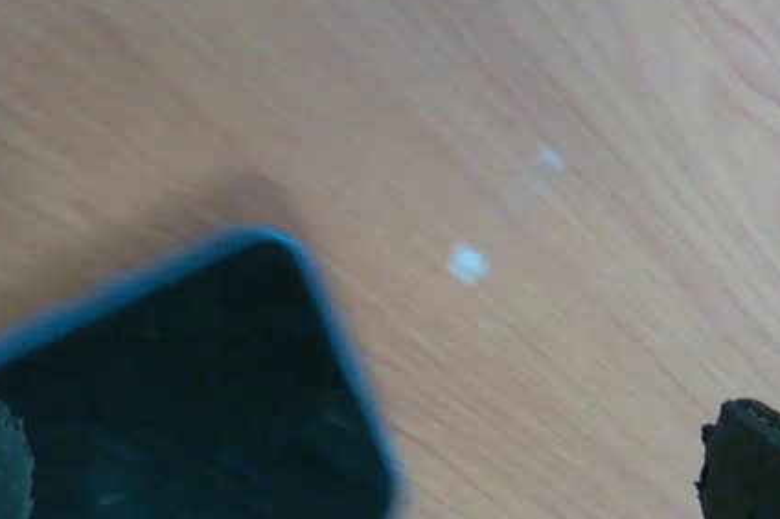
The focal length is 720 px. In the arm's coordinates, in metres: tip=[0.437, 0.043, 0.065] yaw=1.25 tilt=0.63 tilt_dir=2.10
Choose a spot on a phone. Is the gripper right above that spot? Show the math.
Phone: pixel (190, 402)
Where the gripper would land: (246, 363)
Offset right in the picture ≈ -0.010 m
Offset up in the picture ≈ -0.007 m
Picture right, in the arm's axes = (cos(yaw), sin(yaw)) = (cos(1.25), sin(1.25)) = (0.315, 0.949)
Picture up, in the arm's axes = (-sin(yaw), cos(yaw)) = (-0.949, 0.315)
Move = offset right · picture right + offset up · picture up = -0.010 · (0.315, 0.949) + (-0.007) · (-0.949, 0.315) = (0.003, -0.012) m
New position = tip + move = (0.437, 0.043) + (0.003, -0.012) = (0.440, 0.031) m
Distance to move = √(0.003² + (-0.012)²) = 0.012 m
Lined up (within 0.02 m)? 0.012 < 0.02, so yes
